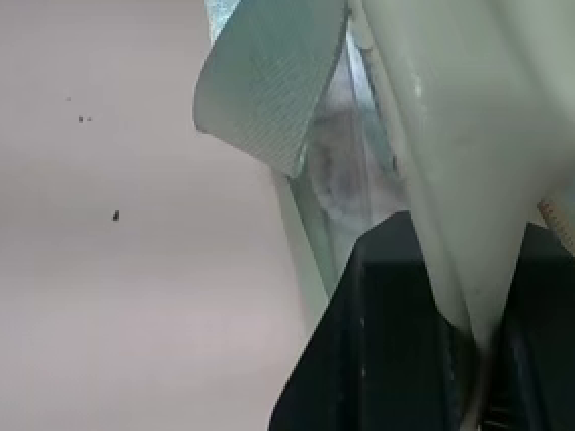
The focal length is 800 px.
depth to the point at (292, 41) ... 11.6 centimetres
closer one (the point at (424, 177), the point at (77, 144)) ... The point at (424, 177)
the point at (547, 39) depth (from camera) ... 6.8 centimetres
